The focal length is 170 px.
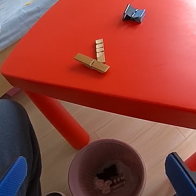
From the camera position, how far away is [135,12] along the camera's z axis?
28.1 centimetres

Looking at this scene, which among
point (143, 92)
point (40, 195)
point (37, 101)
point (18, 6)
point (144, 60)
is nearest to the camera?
point (143, 92)

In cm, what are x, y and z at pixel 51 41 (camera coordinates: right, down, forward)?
(-9.3, -11.4, 31.5)

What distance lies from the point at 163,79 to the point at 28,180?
29.6cm

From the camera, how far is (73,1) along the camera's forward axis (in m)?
0.417

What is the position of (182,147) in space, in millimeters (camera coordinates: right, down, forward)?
(332, 190, 571)

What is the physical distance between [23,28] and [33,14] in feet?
0.261

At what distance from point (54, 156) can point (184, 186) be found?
2.276 feet

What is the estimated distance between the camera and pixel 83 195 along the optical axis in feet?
1.365

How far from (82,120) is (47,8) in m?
0.543

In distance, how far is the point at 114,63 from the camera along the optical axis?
234 mm

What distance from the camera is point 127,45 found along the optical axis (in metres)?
0.251

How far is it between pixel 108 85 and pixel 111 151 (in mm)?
355

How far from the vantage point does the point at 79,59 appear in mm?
244

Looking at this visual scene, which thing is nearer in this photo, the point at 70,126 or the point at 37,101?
the point at 37,101

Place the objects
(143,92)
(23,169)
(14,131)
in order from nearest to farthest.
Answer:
(23,169)
(143,92)
(14,131)

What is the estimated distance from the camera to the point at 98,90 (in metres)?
0.215

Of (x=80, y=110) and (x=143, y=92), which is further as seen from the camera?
(x=80, y=110)

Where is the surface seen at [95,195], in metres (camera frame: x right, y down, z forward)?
(-0.008, 0.326, 0.496)

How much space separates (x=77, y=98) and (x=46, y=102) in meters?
0.216

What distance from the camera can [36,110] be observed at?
0.867 metres

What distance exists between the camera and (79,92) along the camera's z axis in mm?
230

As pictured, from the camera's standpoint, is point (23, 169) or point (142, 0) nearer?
point (23, 169)
